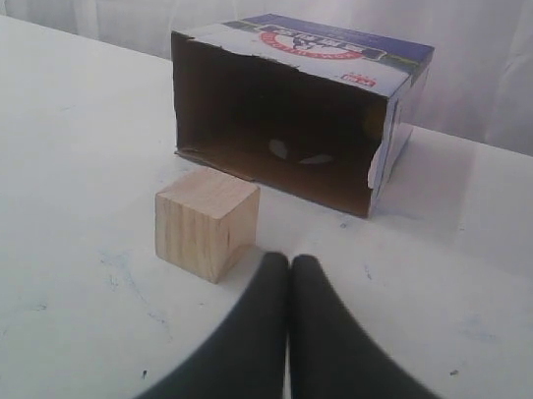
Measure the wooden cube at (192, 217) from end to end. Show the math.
Actual span ~ 9.1 cm
Endpoints: (155, 204), (254, 241)
Span in pixels = sqrt((254 - 155)**2 + (241 - 204)**2) = 106 px
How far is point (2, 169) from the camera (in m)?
0.490
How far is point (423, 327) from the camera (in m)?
0.359
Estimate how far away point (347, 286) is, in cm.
39.1
